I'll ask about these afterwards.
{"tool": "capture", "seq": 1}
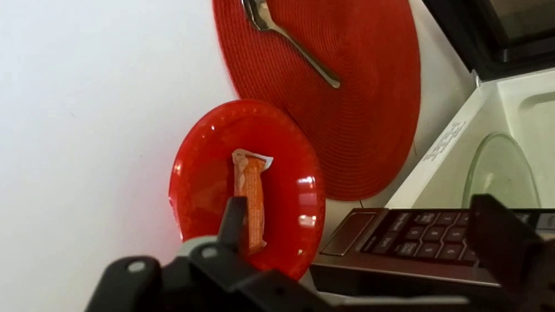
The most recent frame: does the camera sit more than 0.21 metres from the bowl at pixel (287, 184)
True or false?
true

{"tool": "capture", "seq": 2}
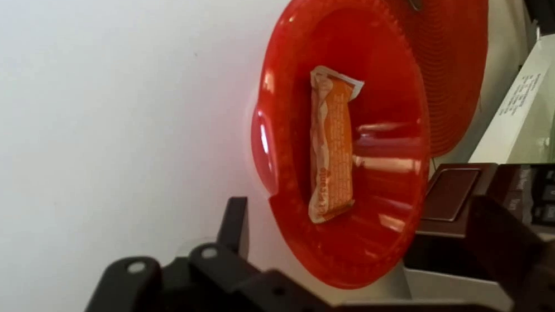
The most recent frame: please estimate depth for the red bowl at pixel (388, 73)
0.243 metres or so.

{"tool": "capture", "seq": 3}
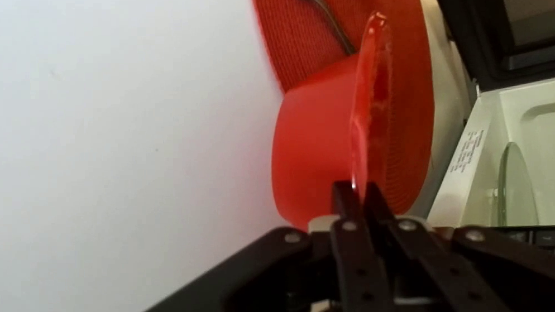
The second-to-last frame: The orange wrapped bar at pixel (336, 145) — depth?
It's roughly 0.234 metres from the lens.

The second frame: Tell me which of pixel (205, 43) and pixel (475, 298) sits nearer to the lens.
Going with pixel (205, 43).

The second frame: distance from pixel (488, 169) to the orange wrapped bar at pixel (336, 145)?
Estimated: 0.131 metres.

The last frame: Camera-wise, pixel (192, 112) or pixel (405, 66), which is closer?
Pixel (192, 112).

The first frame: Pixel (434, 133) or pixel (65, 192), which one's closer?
I'd say pixel (65, 192).

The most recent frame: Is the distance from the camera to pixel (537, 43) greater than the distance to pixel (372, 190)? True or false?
true

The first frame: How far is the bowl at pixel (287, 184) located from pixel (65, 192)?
About 0.170 metres, straight-line.

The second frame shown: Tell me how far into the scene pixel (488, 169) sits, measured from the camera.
Pixel (488, 169) sits about 0.291 metres away.

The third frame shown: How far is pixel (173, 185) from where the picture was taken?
Approximately 0.191 metres.

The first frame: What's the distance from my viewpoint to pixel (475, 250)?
Its depth is about 0.154 metres.

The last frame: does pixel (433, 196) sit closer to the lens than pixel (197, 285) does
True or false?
false

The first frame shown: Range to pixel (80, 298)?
I'd say 0.254 metres.

